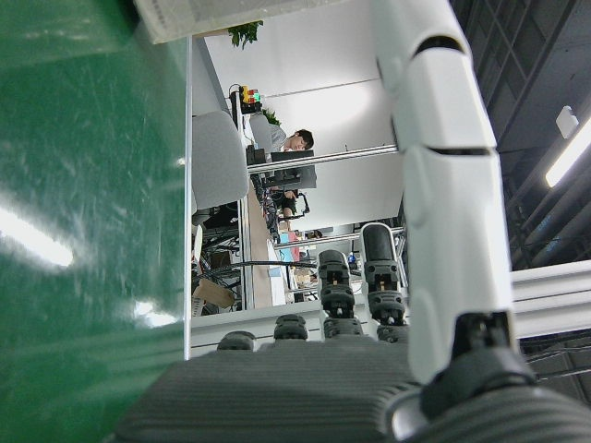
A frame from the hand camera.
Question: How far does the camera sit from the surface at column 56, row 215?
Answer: about 13 cm

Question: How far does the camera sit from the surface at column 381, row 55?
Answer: about 10 cm

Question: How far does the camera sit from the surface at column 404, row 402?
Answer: about 8 cm

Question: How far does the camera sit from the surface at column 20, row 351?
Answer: about 11 cm

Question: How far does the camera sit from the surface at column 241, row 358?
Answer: about 10 cm

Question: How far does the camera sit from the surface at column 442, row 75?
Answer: about 8 cm

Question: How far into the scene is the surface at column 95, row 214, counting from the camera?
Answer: about 16 cm

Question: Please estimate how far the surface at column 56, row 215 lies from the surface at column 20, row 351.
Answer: about 4 cm

